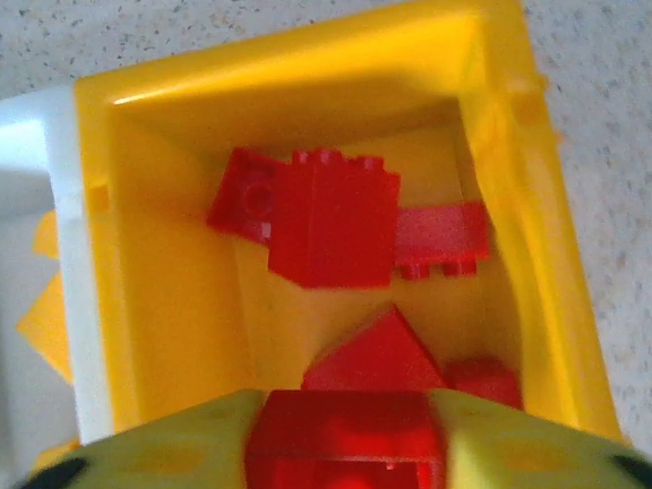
1. Work out how far the surface at [156, 328] is from the camera's viewpoint. [inches] Return JSON.
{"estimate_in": 5.0}
2. Identify whichever of the red brick at [343, 430] and the surface at [248, 105] lies farther from the camera. Return JSON.
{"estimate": "surface at [248, 105]"}
3. Depth to the surface at [520, 131], please. [inches] Return JSON.
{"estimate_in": 4.1}
4. What's the z-distance of the yellow bin at [292, 68] from the camera? [inches] Return JSON.
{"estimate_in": 4.6}
5. Depth of the surface at [520, 239] from the viewer? [inches] Return JSON.
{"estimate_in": 4.4}
6. What depth does the camera see the surface at [67, 422] at? [inches] Return JSON.
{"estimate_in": 8.0}
7. Distance from camera: which is greater, the surface at [619, 154] or the surface at [349, 250]? Return JSON.
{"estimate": "surface at [619, 154]"}
8. If you stretched a string from the surface at [156, 328] straight to the red brick at [343, 430], how long would it be? [inches] Return JSON.
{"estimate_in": 2.8}
